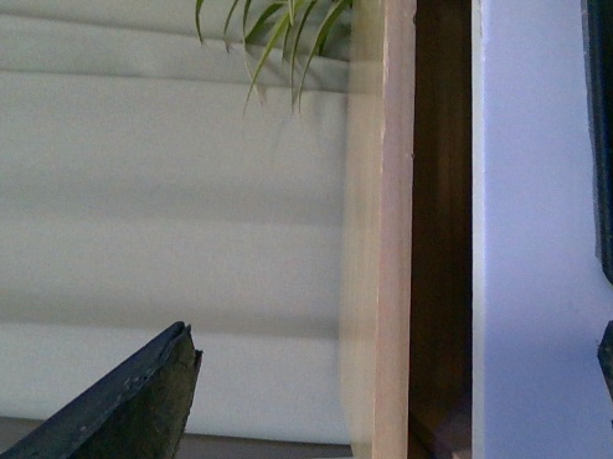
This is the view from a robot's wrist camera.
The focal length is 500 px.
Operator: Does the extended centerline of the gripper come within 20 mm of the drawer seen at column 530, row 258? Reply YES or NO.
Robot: NO
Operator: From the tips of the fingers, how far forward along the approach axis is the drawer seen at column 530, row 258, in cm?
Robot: approximately 0.8 cm
